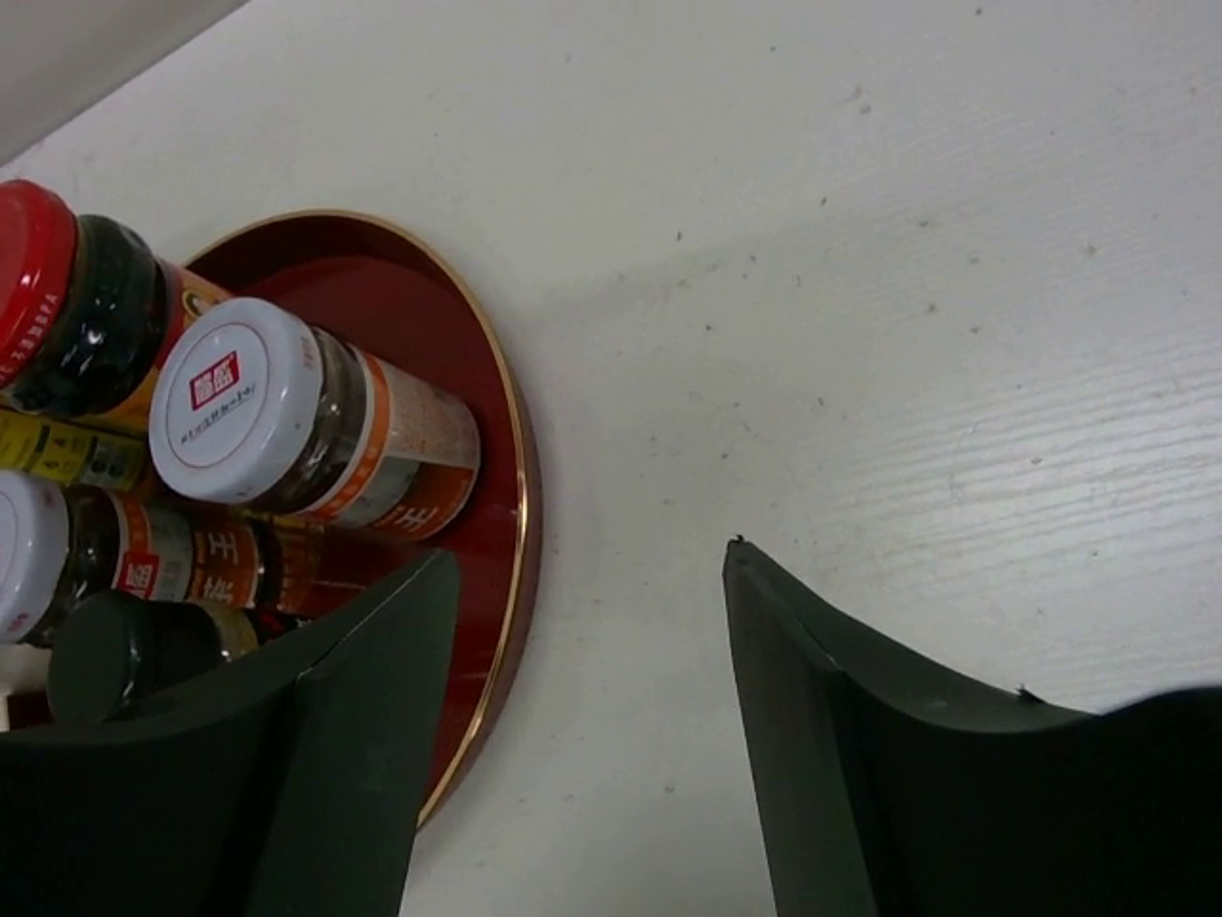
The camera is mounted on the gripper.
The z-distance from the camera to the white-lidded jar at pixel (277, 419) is 20.6 cm.
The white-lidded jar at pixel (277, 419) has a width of 5.6 cm.
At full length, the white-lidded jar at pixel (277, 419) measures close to 10.6 cm.
